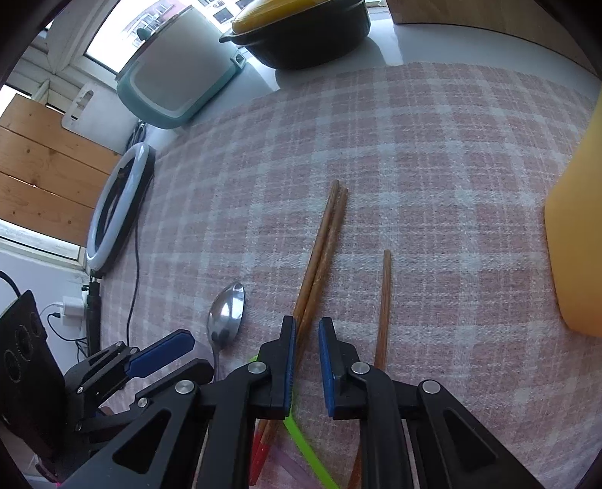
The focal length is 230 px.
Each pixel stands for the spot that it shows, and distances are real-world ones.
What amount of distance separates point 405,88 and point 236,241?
191 millimetres

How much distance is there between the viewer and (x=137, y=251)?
25.7cm

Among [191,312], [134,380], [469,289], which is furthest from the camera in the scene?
[134,380]

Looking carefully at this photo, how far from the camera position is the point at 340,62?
0.19m

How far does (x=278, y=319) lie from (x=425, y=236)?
0.340 ft

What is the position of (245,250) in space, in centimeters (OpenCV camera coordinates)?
(-4.1, 0.4, 17.2)

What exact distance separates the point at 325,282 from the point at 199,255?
0.393ft

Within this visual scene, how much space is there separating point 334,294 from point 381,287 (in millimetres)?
28

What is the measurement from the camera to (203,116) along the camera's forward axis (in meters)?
0.28

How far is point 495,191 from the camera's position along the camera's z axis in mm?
103

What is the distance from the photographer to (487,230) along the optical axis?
0.334 feet

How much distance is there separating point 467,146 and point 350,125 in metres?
0.09

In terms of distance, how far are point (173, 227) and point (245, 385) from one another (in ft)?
0.70

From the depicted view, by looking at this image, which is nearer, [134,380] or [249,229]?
[249,229]

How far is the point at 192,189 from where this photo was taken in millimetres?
229

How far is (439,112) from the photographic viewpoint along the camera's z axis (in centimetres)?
13.2

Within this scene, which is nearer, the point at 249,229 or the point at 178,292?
the point at 249,229

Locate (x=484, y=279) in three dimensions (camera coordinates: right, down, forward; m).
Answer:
(0.100, 0.017, 0.097)

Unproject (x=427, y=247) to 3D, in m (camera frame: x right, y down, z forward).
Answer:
(0.070, 0.001, 0.116)

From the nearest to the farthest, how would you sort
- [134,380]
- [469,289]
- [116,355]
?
1. [469,289]
2. [116,355]
3. [134,380]

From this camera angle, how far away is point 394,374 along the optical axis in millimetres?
105

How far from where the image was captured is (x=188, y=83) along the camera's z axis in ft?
0.80
